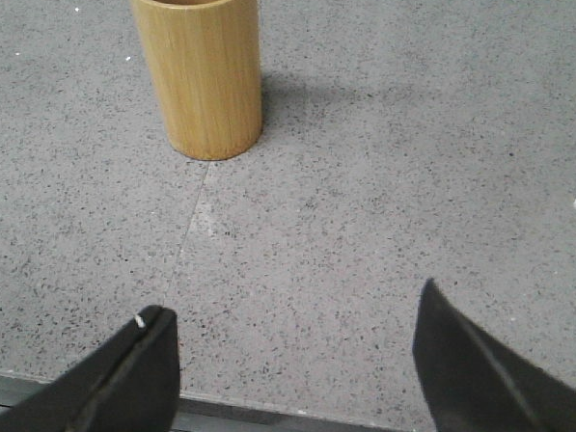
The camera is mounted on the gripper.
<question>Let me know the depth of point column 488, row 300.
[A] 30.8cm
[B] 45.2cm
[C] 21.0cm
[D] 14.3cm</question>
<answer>A</answer>
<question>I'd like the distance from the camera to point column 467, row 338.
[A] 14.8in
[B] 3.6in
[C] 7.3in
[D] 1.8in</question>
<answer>B</answer>
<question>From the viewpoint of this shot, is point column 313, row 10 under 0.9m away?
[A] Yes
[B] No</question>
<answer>A</answer>
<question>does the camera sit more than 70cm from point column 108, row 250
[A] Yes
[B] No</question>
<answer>B</answer>
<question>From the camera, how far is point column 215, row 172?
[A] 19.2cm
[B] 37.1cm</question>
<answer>B</answer>
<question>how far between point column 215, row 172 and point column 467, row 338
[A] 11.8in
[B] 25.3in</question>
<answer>A</answer>
